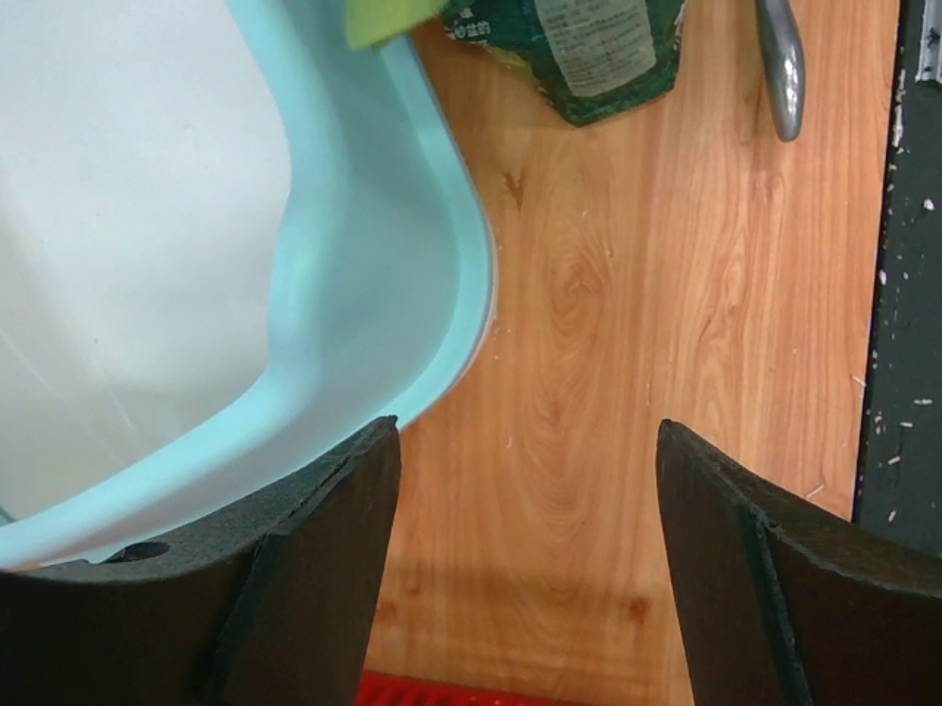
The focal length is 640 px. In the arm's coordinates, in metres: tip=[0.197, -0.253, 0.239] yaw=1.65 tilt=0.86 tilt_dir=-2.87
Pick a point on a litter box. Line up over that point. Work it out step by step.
Litter box: pixel (197, 250)
Going straight down, the gripper lands at: (611, 370)
Gap right in the image ~ -0.267 m
Gap up in the image ~ 0.072 m
Image right, in the arm's axes = (cos(yaw), sin(yaw)) = (cos(1.65), sin(1.65)) = (-0.079, 0.997)
Image up, in the arm's axes = (-sin(yaw), cos(yaw)) = (-0.997, -0.079)
Move = gap right * image right + gap up * image up = -0.267 * (-0.079, 0.997) + 0.072 * (-0.997, -0.079) = (-0.051, -0.272) m
Goal = tip + move = (0.197, -0.253) + (-0.051, -0.272) = (0.146, -0.525) m
Length of the move = sqrt((-0.051)**2 + (-0.272)**2) = 0.277 m
Lined up already (within 0.02 m)? 0.277 >= 0.02, so no
